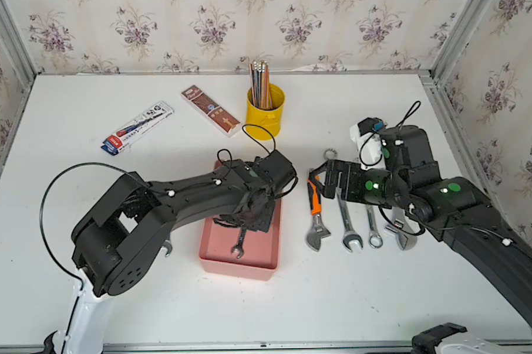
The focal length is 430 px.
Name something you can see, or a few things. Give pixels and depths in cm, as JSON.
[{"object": "long silver combination wrench", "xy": [352, 235], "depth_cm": 91.8}, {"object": "brown pencil box", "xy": [228, 124], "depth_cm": 110.1}, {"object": "bundle of coloured pencils", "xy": [262, 96], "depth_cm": 103.3}]
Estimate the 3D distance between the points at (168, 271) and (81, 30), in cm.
66.2
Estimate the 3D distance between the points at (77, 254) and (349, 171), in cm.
43.8
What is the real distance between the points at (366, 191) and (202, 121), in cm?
52.5
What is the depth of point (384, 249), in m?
0.906
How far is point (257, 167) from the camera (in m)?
0.768
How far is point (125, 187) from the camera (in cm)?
53.4
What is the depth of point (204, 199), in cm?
58.7
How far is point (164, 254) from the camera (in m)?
0.890
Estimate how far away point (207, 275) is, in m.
0.870
